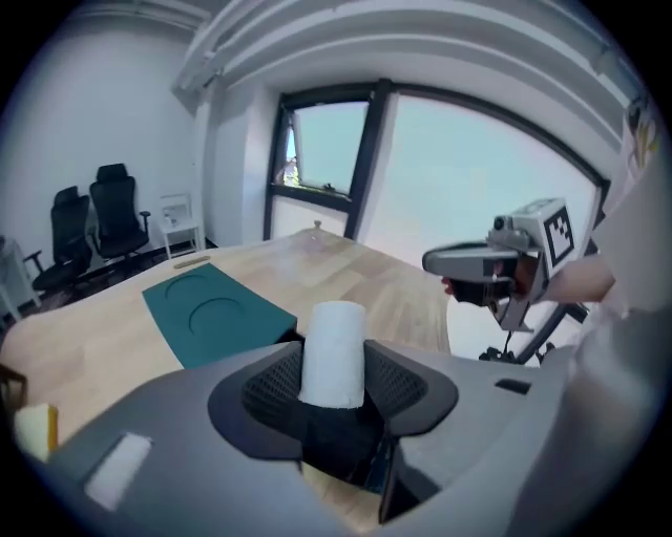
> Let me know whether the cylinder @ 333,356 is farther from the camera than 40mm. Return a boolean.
true
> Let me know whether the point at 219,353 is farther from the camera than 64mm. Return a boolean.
true
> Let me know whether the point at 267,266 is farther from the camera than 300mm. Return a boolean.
true
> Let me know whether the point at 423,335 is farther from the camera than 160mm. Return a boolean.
true
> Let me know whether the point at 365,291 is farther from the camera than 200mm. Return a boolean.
true
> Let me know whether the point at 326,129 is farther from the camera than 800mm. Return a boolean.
true
